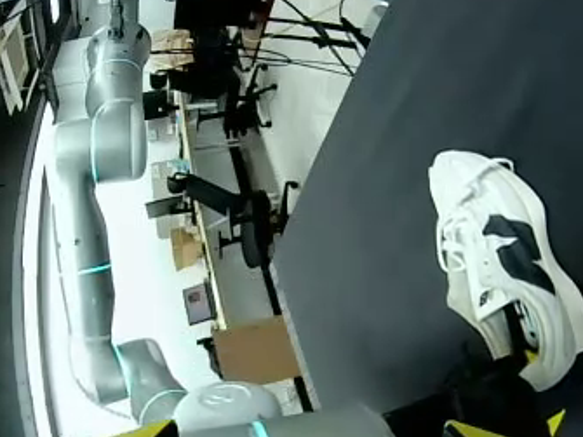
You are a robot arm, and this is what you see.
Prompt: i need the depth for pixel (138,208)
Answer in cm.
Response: The depth is 384.2 centimeters.

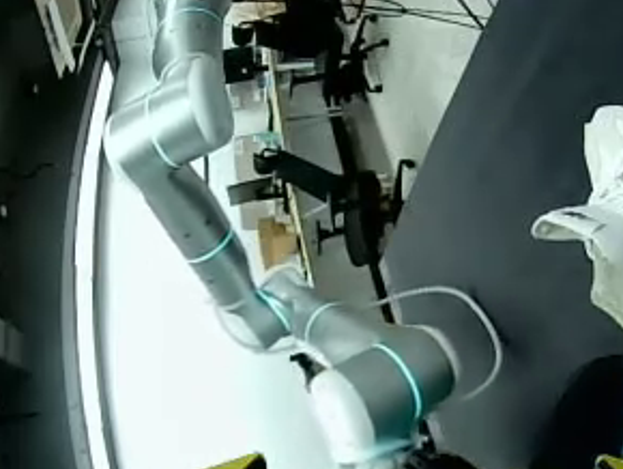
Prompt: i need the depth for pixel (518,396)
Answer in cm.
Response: The depth is 62.6 centimeters.

